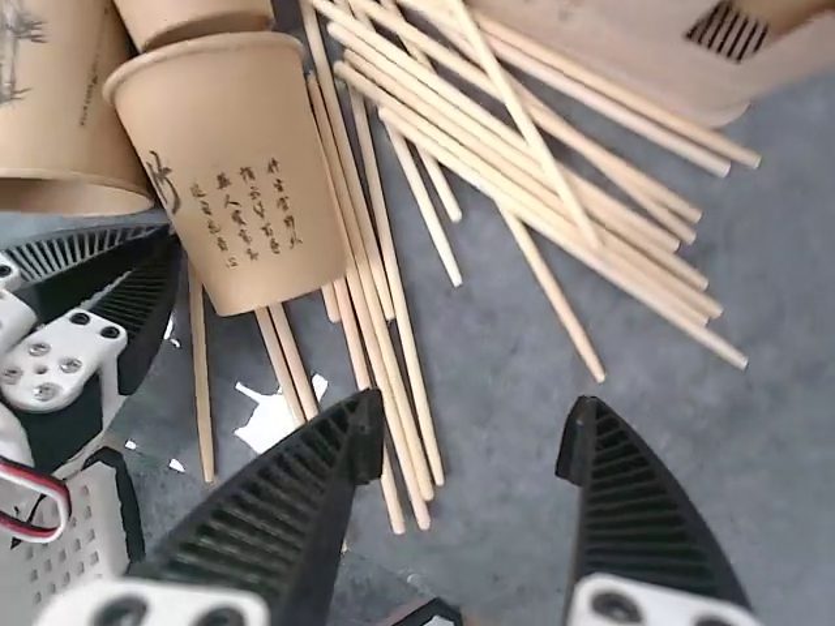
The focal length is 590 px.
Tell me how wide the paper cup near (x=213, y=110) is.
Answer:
Something like 6.0 centimeters.
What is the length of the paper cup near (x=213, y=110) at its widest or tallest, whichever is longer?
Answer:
9.1 centimeters, roughly.
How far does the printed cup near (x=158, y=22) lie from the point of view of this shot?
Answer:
That's 21.0 centimeters.
